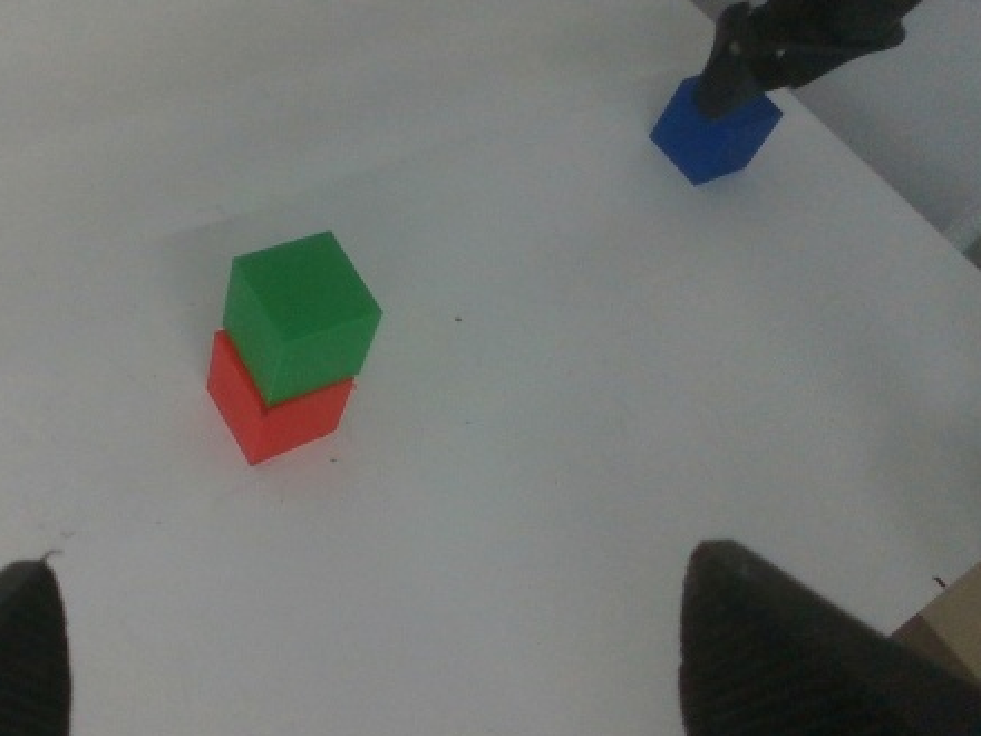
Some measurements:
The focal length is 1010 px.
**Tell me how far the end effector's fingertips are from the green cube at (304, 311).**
From the end effector fingertips to the green cube at (304, 311) it is 312 mm.

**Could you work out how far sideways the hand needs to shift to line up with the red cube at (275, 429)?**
The horizontal offset in the image from the tool tip to the red cube at (275, 429) is 35 mm to the left.

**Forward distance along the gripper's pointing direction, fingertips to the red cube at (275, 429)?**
The forward distance from the fingertips along the gripper's pointing direction to the red cube at (275, 429) is 329 mm.

